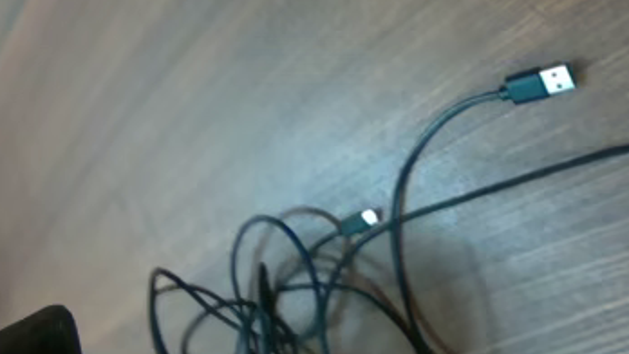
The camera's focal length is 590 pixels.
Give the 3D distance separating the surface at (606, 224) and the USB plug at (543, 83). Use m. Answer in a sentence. Going straight from the surface at (606, 224) to the USB plug at (543, 83) covers 0.067 m.
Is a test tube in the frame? No
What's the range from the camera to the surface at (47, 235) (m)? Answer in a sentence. From the lens, the surface at (47, 235) is about 0.664 m away.
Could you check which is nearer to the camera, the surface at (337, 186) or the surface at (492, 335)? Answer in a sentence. In this photo, of the surface at (337, 186) and the surface at (492, 335), the one closer to the camera is the surface at (492, 335).
